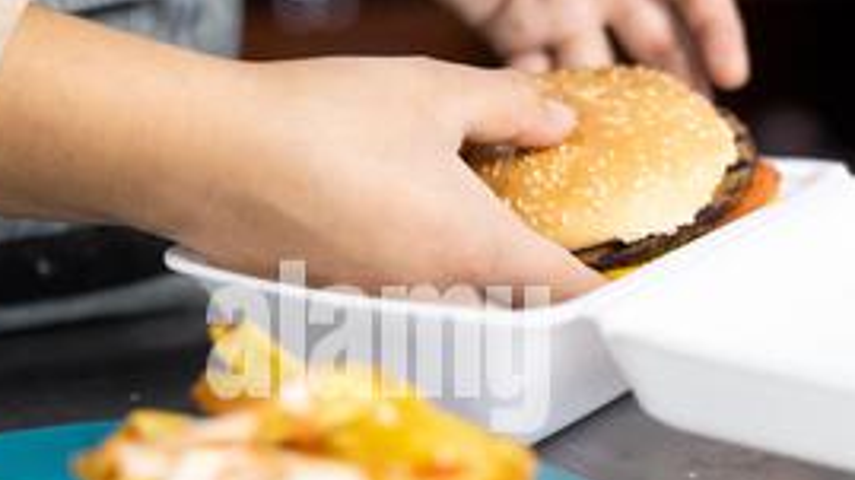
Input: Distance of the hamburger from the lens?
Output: Maybe 0.983 m.
